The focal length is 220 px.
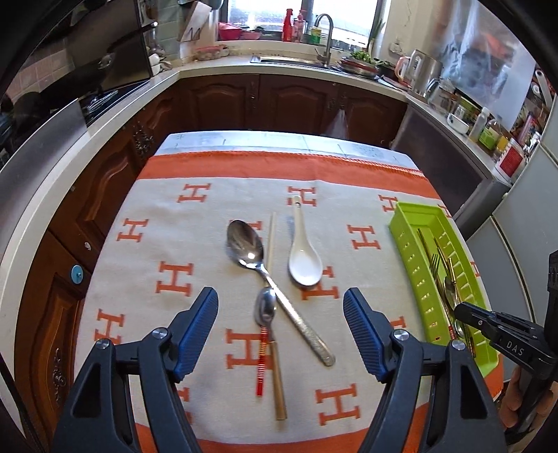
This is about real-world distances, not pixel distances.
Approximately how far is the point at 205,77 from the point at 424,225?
3.093ft

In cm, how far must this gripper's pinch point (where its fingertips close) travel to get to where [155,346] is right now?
8.1

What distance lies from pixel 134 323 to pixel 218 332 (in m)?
0.105

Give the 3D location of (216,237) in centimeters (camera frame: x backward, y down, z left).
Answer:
(-27.8, 0.1, 8.1)

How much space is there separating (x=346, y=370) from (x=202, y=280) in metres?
0.193

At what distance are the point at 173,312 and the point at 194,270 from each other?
58 millimetres

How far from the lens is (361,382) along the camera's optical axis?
0.182 metres

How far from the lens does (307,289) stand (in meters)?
0.247

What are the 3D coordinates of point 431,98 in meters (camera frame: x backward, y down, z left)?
(-0.701, -0.699, -0.777)

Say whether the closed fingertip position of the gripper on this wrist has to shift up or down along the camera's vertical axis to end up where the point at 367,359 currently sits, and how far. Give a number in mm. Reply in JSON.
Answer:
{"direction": "down", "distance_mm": 17}

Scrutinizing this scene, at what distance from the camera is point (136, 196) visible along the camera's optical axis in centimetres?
30.9

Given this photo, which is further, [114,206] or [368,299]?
[114,206]

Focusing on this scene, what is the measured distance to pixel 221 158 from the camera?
1.270 feet

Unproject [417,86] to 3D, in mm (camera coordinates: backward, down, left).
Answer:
(-753, -811, -753)

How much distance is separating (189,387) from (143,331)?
3.19 inches

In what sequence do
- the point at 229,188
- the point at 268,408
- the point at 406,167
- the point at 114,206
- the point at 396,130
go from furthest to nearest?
1. the point at 396,130
2. the point at 406,167
3. the point at 114,206
4. the point at 229,188
5. the point at 268,408

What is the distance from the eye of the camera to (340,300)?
241 millimetres

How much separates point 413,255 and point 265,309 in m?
0.213

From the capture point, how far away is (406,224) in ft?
0.882

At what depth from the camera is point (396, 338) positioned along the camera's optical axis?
6.9cm

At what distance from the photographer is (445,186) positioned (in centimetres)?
63.9

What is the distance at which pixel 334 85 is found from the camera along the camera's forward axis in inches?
29.84

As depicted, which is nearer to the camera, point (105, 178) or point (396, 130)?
point (105, 178)

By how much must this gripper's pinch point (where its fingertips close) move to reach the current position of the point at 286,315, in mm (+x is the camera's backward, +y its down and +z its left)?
(-95, 53, -10)

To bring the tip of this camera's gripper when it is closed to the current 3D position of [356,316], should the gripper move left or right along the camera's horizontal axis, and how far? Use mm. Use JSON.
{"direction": "right", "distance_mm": 39}

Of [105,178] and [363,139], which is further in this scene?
[363,139]

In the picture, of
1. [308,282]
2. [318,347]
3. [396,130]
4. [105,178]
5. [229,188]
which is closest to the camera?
[318,347]
